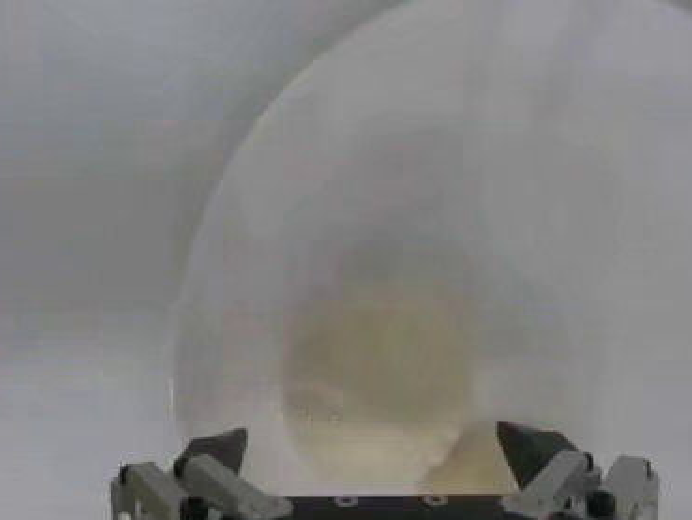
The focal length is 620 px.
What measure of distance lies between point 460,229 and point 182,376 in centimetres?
12.9

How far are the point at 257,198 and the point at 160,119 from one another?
51 mm

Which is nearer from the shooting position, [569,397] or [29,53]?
[29,53]

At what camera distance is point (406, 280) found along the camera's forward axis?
0.262 metres

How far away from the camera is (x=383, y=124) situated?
0.249 metres

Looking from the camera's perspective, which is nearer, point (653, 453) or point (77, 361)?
point (77, 361)

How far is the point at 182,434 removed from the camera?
0.765 ft

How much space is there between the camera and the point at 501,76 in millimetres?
254

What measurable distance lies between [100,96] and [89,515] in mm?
166

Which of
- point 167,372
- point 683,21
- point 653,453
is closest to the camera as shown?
point 167,372

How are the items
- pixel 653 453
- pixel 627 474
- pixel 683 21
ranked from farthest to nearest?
pixel 653 453 > pixel 683 21 > pixel 627 474

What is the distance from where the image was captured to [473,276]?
0.268m

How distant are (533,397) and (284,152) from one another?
155mm

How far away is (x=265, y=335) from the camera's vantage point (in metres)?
0.247

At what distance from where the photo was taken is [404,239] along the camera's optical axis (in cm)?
26.0

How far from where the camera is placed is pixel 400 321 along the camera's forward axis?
26.3 cm

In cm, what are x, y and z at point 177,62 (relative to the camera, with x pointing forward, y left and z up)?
(24.5, 6.6, 7.6)

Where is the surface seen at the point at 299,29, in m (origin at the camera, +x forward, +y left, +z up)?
(0.254, 0.019, 0.092)

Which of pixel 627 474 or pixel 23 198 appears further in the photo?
pixel 23 198

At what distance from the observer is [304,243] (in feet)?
0.816

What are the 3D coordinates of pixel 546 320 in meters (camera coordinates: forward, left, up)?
(0.277, -0.090, -0.027)

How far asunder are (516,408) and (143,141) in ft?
0.642

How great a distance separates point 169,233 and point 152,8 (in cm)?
8.6
